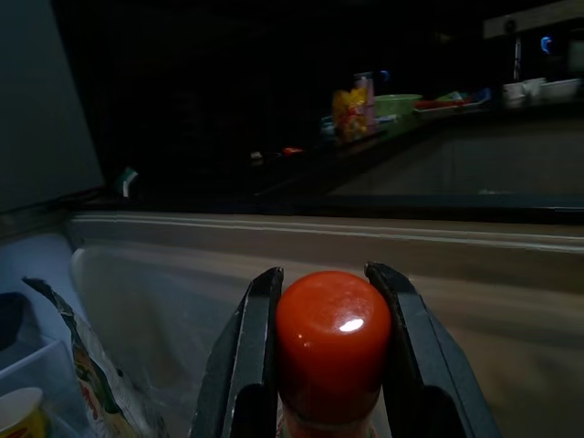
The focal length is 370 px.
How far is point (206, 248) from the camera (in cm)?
31.8
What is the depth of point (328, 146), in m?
0.962
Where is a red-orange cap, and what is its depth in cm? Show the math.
Position in the image: (333, 323)
Edge pixels: (278, 347), (386, 347)
Apparent size = 386 - 278 = 108 px
Real size ≈ 2.2 cm
Depth = focal length × real size / apparent size = 370 × 2.2 / 108 = 7.5 cm
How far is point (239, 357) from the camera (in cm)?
6.9
